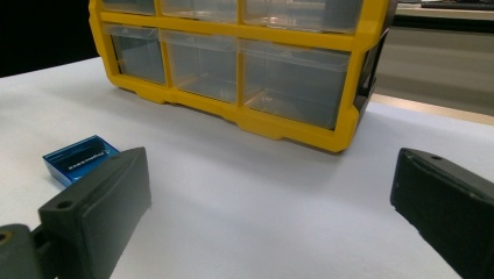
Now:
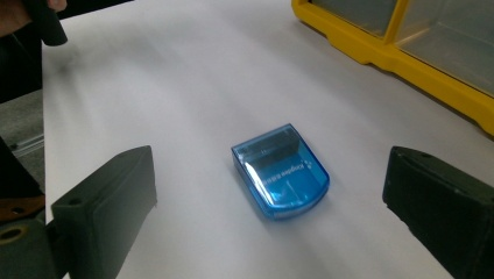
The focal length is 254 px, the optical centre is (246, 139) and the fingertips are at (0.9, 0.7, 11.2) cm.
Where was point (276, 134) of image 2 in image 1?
[84, 142]
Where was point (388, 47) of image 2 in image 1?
[171, 89]
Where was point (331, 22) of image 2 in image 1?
[137, 82]
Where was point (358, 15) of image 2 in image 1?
[152, 76]
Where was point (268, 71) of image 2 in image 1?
[88, 118]
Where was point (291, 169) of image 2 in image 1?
[93, 156]
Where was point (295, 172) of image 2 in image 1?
[96, 157]
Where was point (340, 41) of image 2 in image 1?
[144, 93]
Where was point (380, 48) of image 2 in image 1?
[165, 90]
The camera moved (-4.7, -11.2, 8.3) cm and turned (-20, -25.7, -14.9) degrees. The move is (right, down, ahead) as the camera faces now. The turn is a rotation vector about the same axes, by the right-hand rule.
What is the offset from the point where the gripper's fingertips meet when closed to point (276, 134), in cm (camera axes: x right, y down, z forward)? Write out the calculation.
Same point in image 1: (84, 142)
Lens distortion: small
Corrected for the turn = (84, 142) rotated by (20, 25.7, 14.9) degrees = (224, 31)
Parallax in y = 31 − 134 = -103 px
Pixels from centre = 31 − 139 = -108 px
Depth = (focal length × move down − pixels from centre × move ahead) ÷ parallax = (254 × (-11.2) − (-108) × 8.3) ÷ (-103) = (-2844.8 − (-896.4)) ÷ (-103) = -1948.4 ÷ (-103) = 18.9 cm
Right of the camera = (x − centre x) × depth ÷ focal length = (276 − 246) × 18.9 ÷ 254 = 2.2 cm
Down from the camera = (y − centre y) × depth ÷ focal length = (134 − 139) × 18.9 ÷ 254 = -0.4 cm
From the fingertips = (right, down, depth) − fingertips = (2.2, -0.4, 18.9) − (0.9, 0.7, 11.2) = (1.3, -1.1, 7.7) cm
Is that point where the fingertips would close? no
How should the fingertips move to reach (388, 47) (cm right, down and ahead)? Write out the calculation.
Same point in image 1: (171, 89)
Lens distortion: small
Corrected for the turn = (171, 89) rotated by (20, 25.7, 14.9) degrees = (315, -18)
Parallax in x = 315 − 388 = -73 px
Pixels from centre = 315 − 246 = 69 px
Depth = (focal length × move right − pixels from centre × move ahead) ÷ parallax = (254 × (-4.7) − 69 × 8.3) ÷ (-73) = (-1193.8 − 572.7) ÷ (-73) = -1766.5 ÷ (-73) = 24.2 cm
Right of the camera ≈ 13.7 cm
Down from the camera ≈ -8.9 cm
From the fingertips = (right, down, depth) − fingertips = (13.7, -8.9, 24.2) − (0.9, 0.7, 11.2) = (12.8, -9.6, 13.0) cm
Is that point where the fingertips would close? no
